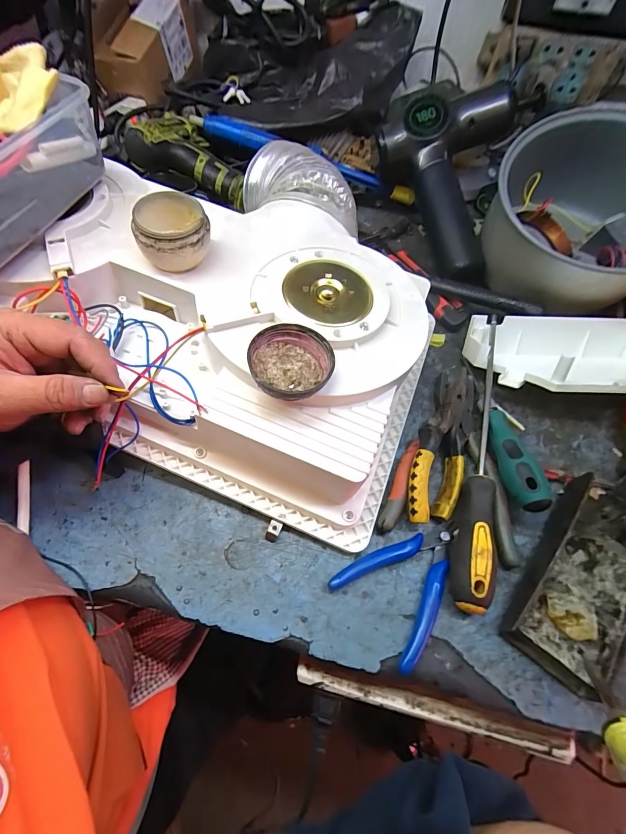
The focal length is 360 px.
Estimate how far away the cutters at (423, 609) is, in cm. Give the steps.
Edges: (445, 529), (402, 674)
Physical span ≈ 12.5 cm
Span in pixels = sqrt((445 - 402)^2 + (674 - 529)^2) = 151 px
Distance from the camera = focal length * physical span / span in pixels = 360 * 12.5 / 151 = 29.8 cm
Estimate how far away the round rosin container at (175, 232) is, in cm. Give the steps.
Edges: (171, 190), (171, 273)
Physical span ≈ 7.3 cm
Span in pixels = 273 - 190 = 83 px
Distance from the camera = focal length * physical span / span in pixels = 360 * 7.3 / 83 = 31.7 cm
